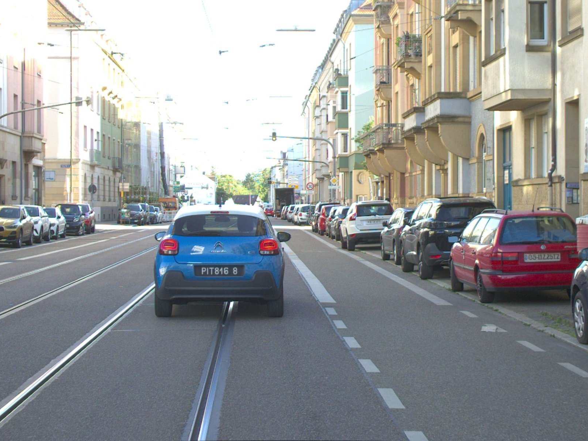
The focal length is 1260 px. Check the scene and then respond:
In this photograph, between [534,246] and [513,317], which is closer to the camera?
[513,317]

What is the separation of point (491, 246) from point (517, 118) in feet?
59.5

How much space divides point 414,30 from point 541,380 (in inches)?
2008

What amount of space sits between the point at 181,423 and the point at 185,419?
185 mm

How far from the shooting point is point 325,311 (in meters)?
17.6

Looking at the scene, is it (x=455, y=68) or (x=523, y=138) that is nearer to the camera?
(x=523, y=138)

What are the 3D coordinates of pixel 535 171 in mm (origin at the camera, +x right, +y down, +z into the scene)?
(6585, -1339, 34367)

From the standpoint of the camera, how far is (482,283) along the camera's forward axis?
2066 centimetres

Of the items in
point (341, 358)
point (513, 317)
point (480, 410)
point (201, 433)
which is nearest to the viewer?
point (201, 433)

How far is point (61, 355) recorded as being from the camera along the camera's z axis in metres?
12.6

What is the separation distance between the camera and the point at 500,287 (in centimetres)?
1910

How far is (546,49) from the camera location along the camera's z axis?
102ft

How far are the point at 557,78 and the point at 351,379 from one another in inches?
851

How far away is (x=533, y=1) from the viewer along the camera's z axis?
1223 inches

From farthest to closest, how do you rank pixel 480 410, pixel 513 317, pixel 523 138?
pixel 523 138 > pixel 513 317 > pixel 480 410

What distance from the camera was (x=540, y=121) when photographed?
112 ft

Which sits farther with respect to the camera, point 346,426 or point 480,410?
point 480,410

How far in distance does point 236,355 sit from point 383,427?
4282 millimetres

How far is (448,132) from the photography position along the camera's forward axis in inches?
1816

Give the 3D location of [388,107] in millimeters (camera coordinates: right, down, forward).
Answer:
(5678, -6737, 75887)

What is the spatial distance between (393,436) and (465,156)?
3756cm

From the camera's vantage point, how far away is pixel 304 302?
19.3m

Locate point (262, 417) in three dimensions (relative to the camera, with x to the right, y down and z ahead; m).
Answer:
(-0.22, 1.40, 8.99)
